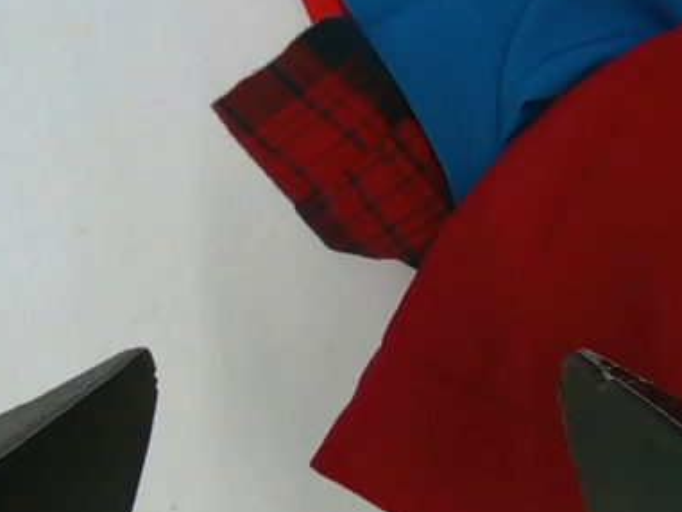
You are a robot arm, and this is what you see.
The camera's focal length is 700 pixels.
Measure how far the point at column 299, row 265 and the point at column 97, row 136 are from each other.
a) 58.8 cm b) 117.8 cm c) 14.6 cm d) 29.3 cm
c) 14.6 cm
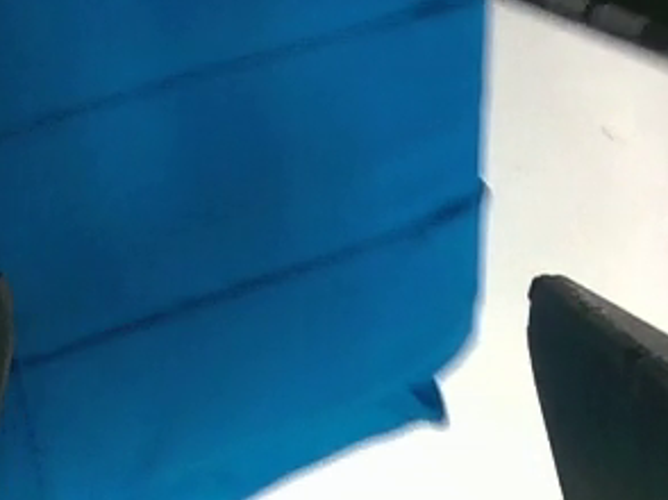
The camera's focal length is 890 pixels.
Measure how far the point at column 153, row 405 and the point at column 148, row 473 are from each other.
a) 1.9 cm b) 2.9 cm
a) 1.9 cm
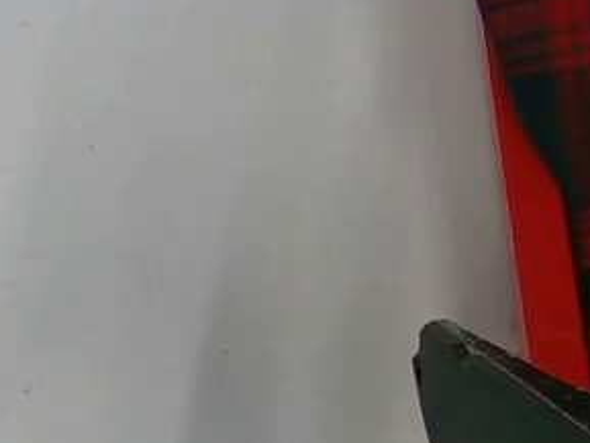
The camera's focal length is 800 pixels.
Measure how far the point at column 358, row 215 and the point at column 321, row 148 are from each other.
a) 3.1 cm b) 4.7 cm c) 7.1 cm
a) 3.1 cm
